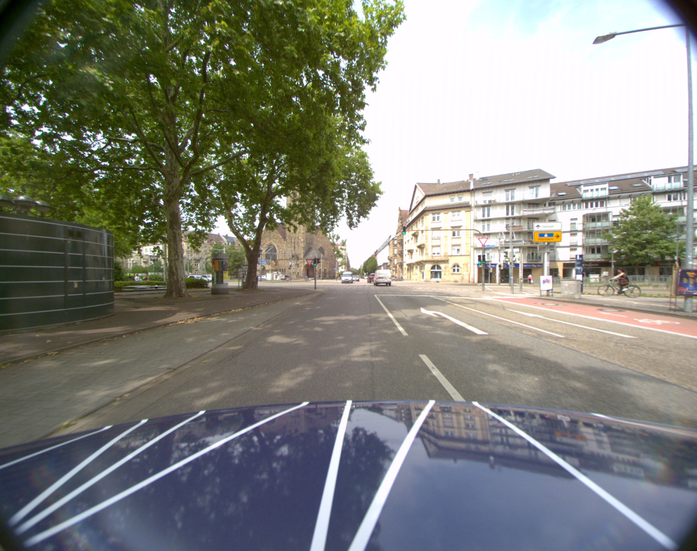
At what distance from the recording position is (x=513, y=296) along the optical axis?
1695cm

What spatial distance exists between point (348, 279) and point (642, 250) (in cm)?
4347

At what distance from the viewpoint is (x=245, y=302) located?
1364 cm

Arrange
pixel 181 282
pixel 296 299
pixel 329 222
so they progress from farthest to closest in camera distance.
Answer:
pixel 329 222, pixel 296 299, pixel 181 282

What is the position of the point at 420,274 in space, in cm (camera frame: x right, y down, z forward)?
(1641, -81, 5717)

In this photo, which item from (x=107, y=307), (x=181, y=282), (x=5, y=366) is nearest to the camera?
(x=5, y=366)

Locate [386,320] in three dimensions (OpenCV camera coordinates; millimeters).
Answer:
(1290, 1488, 8760)

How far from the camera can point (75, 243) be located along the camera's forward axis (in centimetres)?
663

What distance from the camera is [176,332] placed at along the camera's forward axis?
736 centimetres

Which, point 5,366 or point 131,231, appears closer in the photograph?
point 5,366

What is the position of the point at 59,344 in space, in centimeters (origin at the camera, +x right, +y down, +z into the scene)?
(-675, 154, 568)

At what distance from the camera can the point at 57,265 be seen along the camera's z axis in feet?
20.6

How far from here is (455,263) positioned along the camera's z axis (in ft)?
164

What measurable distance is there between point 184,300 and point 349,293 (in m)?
11.8

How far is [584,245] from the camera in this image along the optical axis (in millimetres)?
44549

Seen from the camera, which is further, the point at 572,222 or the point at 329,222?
the point at 572,222

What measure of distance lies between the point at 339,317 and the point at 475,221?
48145 millimetres

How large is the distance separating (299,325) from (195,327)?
337 centimetres

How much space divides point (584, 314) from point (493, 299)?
5703 mm

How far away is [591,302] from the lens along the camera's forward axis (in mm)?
12304

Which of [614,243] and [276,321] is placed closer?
[276,321]

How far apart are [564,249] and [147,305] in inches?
2390

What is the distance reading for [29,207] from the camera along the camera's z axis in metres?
7.74
